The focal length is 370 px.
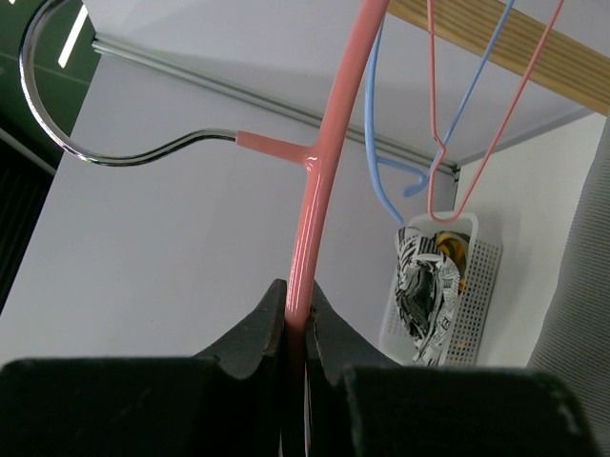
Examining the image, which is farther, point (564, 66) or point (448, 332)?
point (448, 332)

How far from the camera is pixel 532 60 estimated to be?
34.6 centimetres

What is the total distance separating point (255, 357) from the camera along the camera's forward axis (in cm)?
7.2

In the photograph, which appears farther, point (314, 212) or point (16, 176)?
point (16, 176)

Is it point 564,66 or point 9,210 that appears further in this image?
point 9,210

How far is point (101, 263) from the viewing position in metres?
0.806

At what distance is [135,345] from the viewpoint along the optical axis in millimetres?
810

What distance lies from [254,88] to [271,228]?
0.342 m

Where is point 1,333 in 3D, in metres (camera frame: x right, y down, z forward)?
(-0.615, 0.207, 0.748)

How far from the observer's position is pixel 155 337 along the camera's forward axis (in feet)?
2.694

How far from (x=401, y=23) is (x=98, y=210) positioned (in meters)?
0.709

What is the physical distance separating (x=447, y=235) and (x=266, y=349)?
0.706 m

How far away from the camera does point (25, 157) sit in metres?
2.684

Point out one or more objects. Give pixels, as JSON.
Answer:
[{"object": "single pink hanger", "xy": [303, 238]}]

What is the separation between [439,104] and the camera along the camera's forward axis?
782 mm

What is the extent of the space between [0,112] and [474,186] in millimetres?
2550

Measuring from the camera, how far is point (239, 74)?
851 mm

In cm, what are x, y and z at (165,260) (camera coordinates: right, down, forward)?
(-31.5, 6.5, 84.1)
